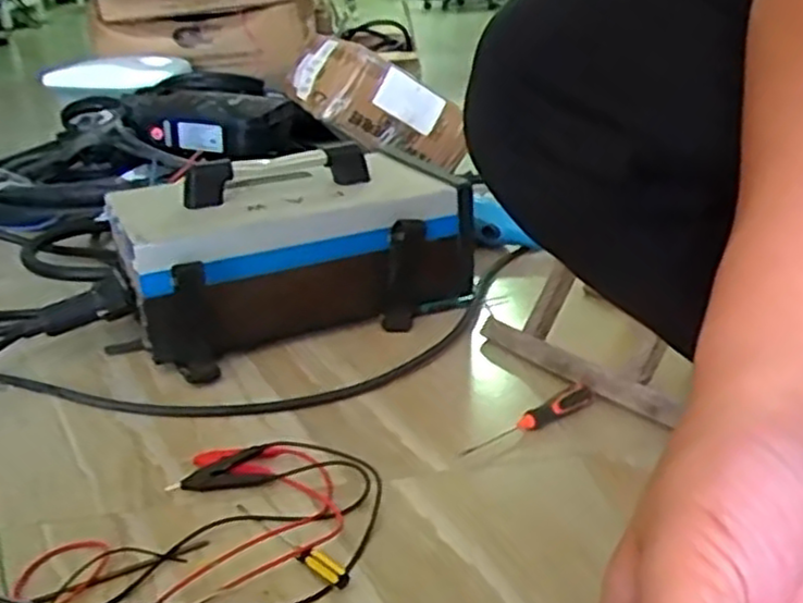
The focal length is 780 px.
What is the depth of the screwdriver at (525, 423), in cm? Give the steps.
Edges: (463, 455), (588, 388)
Real size parallel to the image plane ~ 13.7 cm
Size in the image = sqrt((588 - 463)**2 + (455 - 388)**2) = 142 px
Distance = focal length * real size / size in the image = 780 * 13.7 / 142 = 75.3 cm
